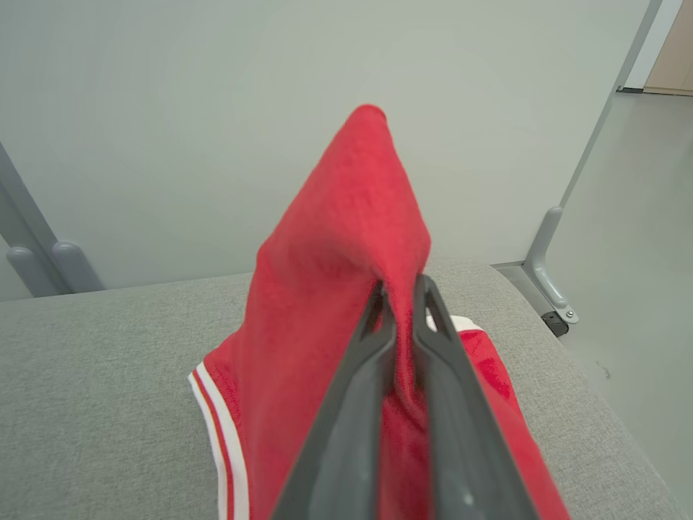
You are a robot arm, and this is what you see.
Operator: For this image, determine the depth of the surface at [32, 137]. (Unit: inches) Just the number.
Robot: 20.5
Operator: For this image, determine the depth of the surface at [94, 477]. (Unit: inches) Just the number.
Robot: 9.3
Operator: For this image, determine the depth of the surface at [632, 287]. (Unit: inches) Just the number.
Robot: 36.9
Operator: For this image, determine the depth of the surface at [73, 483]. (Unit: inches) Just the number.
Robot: 9.2
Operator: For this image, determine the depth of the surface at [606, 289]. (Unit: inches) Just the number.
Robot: 36.4
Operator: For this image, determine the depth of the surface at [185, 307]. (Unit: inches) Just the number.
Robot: 14.1
